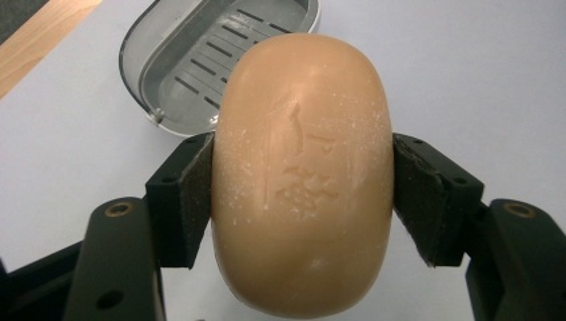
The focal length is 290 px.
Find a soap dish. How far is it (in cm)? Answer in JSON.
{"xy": [191, 36], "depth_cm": 19.8}
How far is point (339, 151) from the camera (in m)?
0.078
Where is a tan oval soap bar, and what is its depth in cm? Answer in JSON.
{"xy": [303, 157], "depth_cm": 7.6}
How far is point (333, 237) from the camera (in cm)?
7.6
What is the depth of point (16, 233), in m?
0.203
